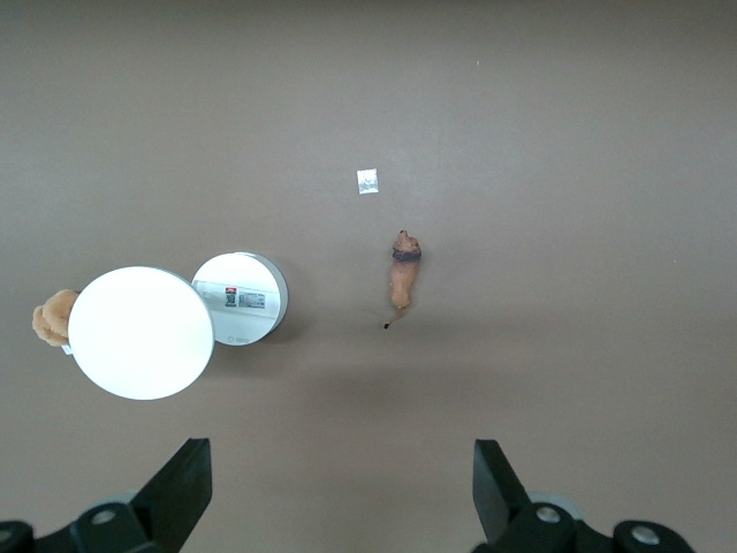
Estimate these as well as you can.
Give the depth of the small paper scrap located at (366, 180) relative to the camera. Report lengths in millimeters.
558
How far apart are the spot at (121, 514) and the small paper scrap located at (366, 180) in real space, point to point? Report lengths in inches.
19.3
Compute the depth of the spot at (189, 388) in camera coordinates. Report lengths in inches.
24.2
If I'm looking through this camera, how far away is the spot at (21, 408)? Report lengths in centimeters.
63.8
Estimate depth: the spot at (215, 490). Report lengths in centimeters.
63.3
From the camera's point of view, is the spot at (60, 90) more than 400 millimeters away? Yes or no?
yes
